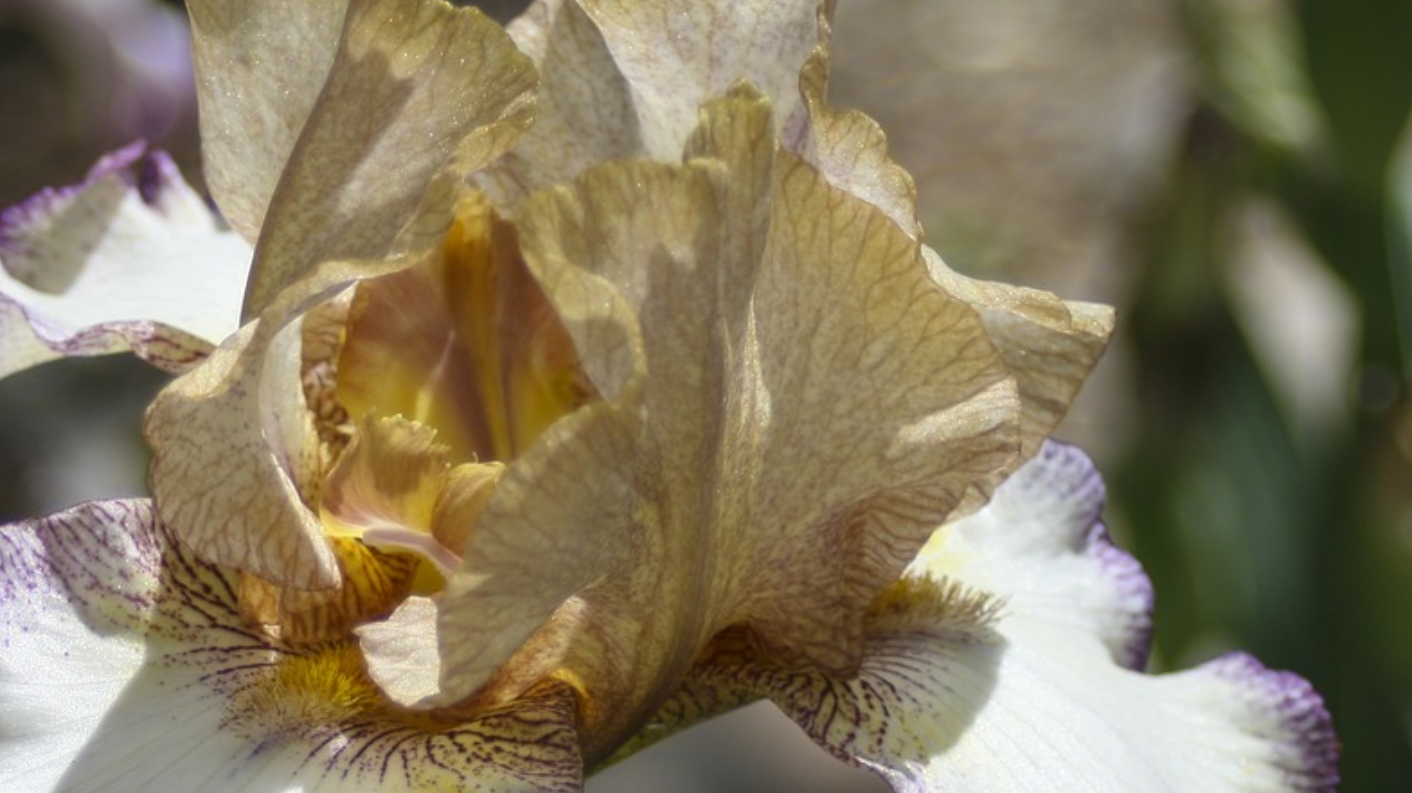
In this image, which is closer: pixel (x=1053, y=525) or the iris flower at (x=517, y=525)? The iris flower at (x=517, y=525) is closer.
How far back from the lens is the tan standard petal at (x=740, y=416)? I'd estimate 24.6 centimetres.
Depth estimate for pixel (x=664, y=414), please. 24.1 centimetres from the camera.
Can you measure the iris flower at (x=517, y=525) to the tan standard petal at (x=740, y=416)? I'd say 2.1 centimetres.
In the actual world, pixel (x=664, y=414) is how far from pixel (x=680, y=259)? Around 1.1 centimetres.
